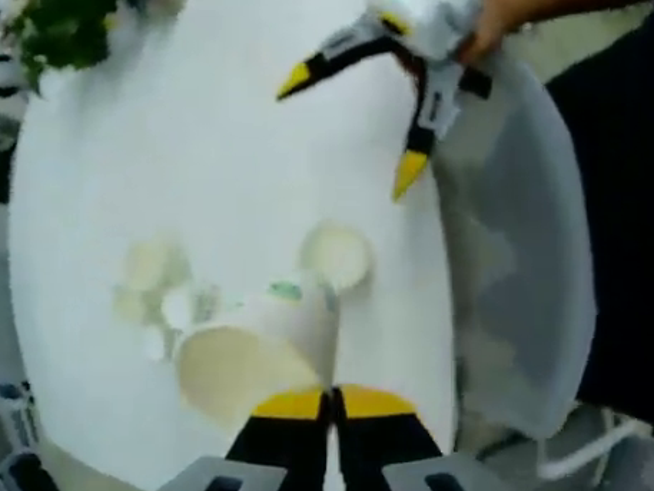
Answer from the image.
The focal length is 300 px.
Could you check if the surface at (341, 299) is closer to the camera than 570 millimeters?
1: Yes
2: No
1
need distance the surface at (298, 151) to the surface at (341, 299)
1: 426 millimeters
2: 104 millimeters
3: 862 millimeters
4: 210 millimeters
4
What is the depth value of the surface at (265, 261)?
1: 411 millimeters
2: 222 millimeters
1
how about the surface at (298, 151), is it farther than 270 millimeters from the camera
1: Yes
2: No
1
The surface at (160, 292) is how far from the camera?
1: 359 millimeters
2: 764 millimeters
1
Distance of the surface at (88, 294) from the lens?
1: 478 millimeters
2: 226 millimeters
1
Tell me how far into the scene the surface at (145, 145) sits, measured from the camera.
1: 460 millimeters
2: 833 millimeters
1
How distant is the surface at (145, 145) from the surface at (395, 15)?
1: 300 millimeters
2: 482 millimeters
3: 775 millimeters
2
